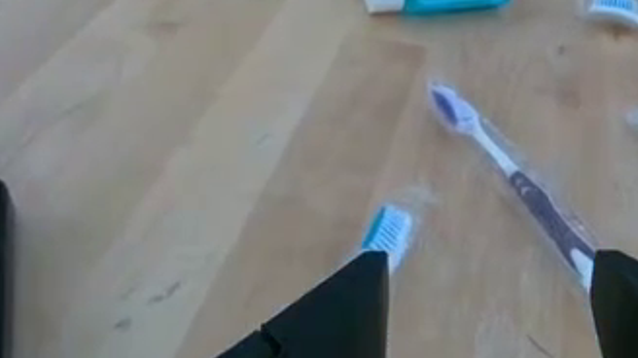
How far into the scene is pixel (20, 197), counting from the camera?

It's 11.6 inches away.

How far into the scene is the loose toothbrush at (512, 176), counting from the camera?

It's 11.6 inches away.

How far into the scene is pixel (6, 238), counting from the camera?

It's 10.6 inches away.

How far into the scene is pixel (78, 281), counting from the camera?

It's 10.5 inches away.

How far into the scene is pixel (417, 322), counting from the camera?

It's 9.7 inches away.

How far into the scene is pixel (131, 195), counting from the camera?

It's 11.6 inches away.

